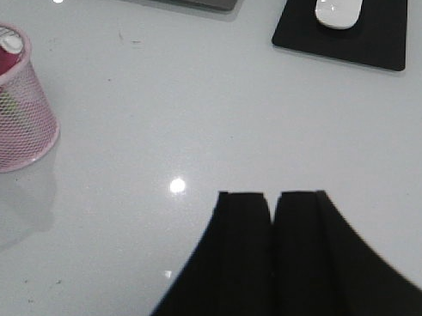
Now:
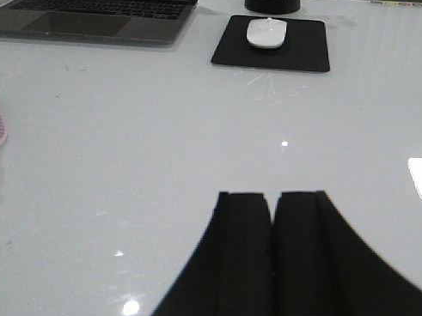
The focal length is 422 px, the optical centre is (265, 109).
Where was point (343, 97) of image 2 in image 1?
[415, 112]
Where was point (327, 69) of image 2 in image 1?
[402, 67]
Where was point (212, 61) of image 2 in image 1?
[273, 41]
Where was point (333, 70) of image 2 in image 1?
[408, 68]
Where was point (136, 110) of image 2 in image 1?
[188, 108]
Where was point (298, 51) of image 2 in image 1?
[372, 32]
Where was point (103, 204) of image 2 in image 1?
[150, 241]
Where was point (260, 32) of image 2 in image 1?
[332, 5]
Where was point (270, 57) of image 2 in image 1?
[339, 41]
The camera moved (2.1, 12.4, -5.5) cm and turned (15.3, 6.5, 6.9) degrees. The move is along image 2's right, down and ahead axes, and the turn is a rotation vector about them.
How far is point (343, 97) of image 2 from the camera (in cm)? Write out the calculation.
Same point in image 1: (415, 112)
Lens distortion: small
Without the rotation = (415, 112) rotated by (-15.3, -6.5, -6.9) degrees = (373, 210)
Disparity in y = 210 - 97 = 113 px
Pixels from centre = 210 - 109 = 101 px
Depth = (focal length × move down - pixels from centre × move ahead) / disparity = (422 × 12.4 - 101 × (-5.5)) / 113 = (5232.8 - (-555.5)) / 113 = 5788.3 / 113 = 51.2 cm
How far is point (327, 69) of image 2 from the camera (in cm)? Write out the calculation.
Same point in image 1: (402, 67)
Lens distortion: small
Without the rotation = (402, 67) rotated by (-15.3, -6.5, -6.9) degrees = (352, 167)
Disparity in y = 167 - 69 = 98 px
Pixels from centre = 167 - 109 = 58 px
Depth = (focal length × move down - pixels from centre × move ahead) / disparity = (422 × 12.4 - 58 × (-5.5)) / 98 = (5232.8 - (-319)) / 98 = 5551.8 / 98 = 56.7 cm
